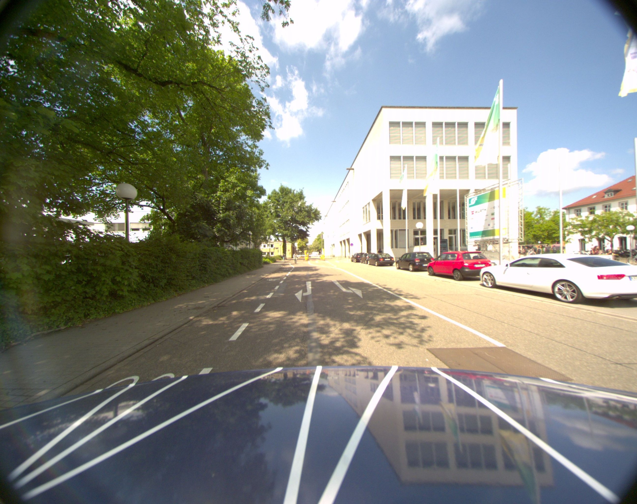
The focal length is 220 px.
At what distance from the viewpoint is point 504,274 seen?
843 centimetres

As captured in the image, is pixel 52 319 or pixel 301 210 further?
pixel 301 210

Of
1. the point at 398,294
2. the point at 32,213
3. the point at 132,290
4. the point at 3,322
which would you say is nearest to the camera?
the point at 3,322

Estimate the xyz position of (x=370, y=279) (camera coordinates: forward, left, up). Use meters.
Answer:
(13.00, -2.97, -1.48)

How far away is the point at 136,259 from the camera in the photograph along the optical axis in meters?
6.75

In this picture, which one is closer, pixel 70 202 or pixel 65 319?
pixel 65 319

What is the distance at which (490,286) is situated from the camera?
9.15 meters

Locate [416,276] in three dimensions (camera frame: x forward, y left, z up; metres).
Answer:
(14.57, -6.32, -1.46)

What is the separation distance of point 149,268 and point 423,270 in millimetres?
17470

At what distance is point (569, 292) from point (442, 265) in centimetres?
607

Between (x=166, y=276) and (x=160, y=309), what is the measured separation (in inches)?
53.5

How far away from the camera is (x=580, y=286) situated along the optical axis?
6.07m

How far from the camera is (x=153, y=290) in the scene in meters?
7.60

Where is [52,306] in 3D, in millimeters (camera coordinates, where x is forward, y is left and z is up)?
(4547, 5433, -1048)

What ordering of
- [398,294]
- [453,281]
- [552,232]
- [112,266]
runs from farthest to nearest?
[552,232], [453,281], [398,294], [112,266]

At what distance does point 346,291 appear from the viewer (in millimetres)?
9257

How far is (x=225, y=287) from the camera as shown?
1150 centimetres

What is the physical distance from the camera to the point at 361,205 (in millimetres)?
38826

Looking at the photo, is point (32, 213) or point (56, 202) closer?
point (32, 213)

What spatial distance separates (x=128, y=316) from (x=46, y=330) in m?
1.74

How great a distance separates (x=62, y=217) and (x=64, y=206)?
1.14ft

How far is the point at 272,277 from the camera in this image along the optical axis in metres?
16.0

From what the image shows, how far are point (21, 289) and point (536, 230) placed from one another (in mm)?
102278
